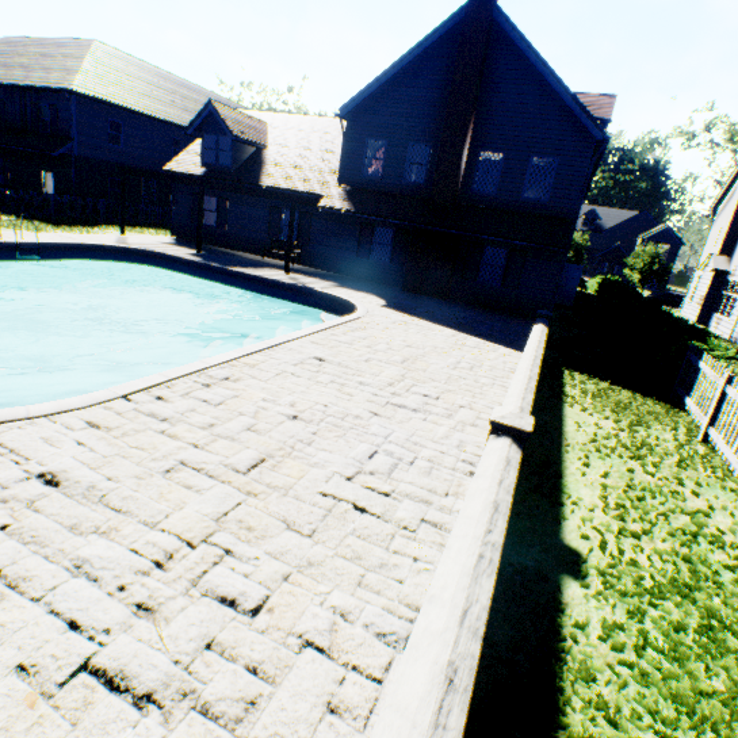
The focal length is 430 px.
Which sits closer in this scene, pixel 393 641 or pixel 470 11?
pixel 393 641

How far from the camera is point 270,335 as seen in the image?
1573cm

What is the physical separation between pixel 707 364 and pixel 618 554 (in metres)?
6.39

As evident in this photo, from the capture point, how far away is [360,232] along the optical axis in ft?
64.3

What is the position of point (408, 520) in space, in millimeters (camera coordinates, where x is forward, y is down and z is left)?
(4461, 1523, -401)

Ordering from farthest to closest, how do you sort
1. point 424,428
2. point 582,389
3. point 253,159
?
1. point 253,159
2. point 582,389
3. point 424,428

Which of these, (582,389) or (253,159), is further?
(253,159)

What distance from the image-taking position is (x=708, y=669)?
11.2 ft

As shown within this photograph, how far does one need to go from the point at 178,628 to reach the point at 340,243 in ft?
61.6

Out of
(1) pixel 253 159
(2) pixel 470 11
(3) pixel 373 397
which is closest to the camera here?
(3) pixel 373 397

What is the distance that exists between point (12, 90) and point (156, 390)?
32.8 meters

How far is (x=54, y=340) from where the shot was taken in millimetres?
14036

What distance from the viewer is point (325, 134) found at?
22.9 meters

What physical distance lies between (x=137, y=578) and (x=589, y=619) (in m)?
3.60

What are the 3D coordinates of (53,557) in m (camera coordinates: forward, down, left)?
(3.44, 1.43, 2.40)

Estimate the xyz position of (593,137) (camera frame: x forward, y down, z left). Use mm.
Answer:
(15126, -8426, -8161)

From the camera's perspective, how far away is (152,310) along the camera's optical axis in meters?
18.8

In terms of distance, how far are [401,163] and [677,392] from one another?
45.0 ft

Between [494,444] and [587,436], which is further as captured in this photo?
[587,436]

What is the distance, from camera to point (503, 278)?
57.8 ft

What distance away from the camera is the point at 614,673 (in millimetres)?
3276

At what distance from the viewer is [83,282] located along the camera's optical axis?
17.7 m

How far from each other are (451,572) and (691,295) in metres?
33.0
